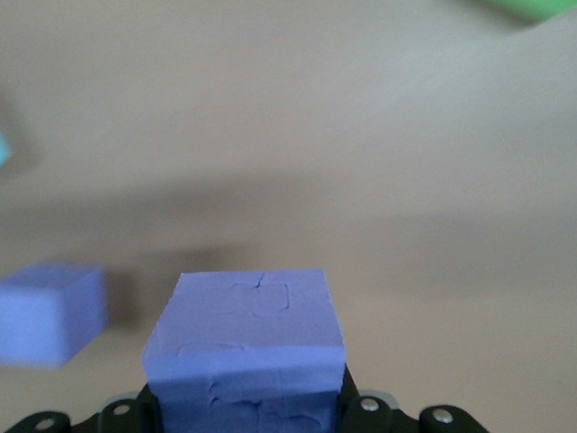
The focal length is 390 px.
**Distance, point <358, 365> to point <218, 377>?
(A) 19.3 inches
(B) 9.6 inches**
B

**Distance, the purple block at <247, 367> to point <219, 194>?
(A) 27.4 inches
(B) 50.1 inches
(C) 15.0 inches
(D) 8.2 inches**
D

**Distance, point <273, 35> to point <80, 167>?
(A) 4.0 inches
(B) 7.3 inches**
B

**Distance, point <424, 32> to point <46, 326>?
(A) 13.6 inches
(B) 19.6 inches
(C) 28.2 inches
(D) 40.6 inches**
A

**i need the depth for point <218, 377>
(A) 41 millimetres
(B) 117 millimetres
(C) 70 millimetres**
B

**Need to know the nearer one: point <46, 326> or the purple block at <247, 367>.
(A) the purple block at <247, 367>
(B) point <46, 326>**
A

